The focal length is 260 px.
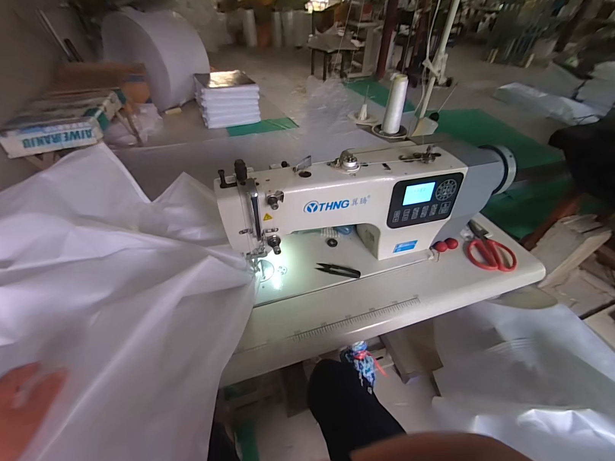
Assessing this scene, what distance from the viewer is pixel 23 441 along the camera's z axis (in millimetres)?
258

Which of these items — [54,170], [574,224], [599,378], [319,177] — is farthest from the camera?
[574,224]

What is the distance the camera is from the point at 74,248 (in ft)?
1.62

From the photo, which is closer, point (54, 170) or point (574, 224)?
point (54, 170)

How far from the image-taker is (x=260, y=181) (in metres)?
0.43

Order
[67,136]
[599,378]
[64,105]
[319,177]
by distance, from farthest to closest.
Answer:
[64,105]
[67,136]
[599,378]
[319,177]

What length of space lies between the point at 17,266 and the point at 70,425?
34.2cm

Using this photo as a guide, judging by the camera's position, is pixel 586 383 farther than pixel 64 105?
No

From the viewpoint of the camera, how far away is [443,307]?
1.787 feet

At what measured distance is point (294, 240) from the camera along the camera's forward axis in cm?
65.8

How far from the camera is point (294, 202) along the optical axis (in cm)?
43.7

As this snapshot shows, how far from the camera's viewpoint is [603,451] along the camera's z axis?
52.6 centimetres

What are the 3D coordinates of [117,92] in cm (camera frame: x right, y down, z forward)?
(-159.7, -115.6, 220.9)

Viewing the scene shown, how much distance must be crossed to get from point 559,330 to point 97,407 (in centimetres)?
105.1

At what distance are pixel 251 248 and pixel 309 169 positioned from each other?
0.600ft

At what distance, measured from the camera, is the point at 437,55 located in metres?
0.70

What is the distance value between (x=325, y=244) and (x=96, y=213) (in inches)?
19.98

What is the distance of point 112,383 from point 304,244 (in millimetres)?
430

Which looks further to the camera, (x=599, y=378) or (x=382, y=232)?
(x=599, y=378)

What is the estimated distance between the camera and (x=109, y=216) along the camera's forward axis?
583 millimetres

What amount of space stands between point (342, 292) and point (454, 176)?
1.020 ft

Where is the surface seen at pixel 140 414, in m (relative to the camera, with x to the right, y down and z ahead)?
(-0.220, 0.242, 0.347)

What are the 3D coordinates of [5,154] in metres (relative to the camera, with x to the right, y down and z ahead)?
(-1.782, -0.449, 1.554)
